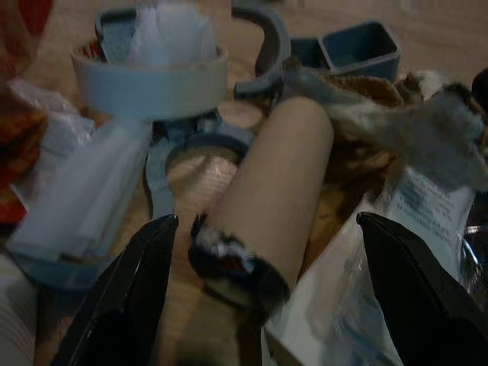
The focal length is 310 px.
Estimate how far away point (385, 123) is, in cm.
14.8
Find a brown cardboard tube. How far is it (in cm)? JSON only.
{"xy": [267, 207], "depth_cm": 11.4}
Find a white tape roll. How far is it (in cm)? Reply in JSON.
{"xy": [185, 91], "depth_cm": 15.1}
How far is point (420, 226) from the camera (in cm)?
13.5
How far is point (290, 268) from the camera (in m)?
0.109
